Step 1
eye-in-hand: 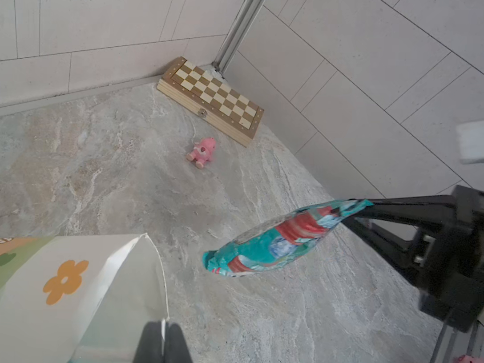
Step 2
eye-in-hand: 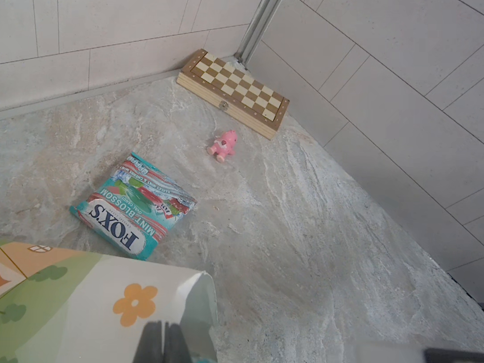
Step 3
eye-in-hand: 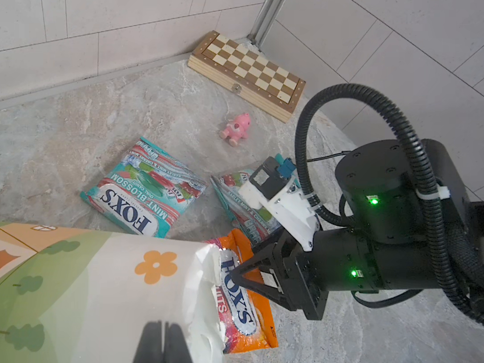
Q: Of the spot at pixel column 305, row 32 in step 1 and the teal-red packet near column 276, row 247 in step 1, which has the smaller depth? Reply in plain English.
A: Measured from the camera, the closer of the spot at pixel column 305, row 32 in step 1 and the teal-red packet near column 276, row 247 in step 1 is the teal-red packet near column 276, row 247 in step 1.
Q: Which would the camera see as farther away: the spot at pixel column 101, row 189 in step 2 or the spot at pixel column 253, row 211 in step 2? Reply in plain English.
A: In terms of distance to the camera, between the spot at pixel column 101, row 189 in step 2 and the spot at pixel column 253, row 211 in step 2 the larger belongs to the spot at pixel column 253, row 211 in step 2.
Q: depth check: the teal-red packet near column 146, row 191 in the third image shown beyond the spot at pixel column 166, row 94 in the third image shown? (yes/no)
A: no
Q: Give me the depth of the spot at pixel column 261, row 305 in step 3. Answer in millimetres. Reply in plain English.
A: The distance between the lens and the spot at pixel column 261, row 305 in step 3 is 414 mm.
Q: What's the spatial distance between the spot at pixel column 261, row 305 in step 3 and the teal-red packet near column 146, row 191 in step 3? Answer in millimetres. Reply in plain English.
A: A string stretched from the spot at pixel column 261, row 305 in step 3 to the teal-red packet near column 146, row 191 in step 3 would measure 211 mm.
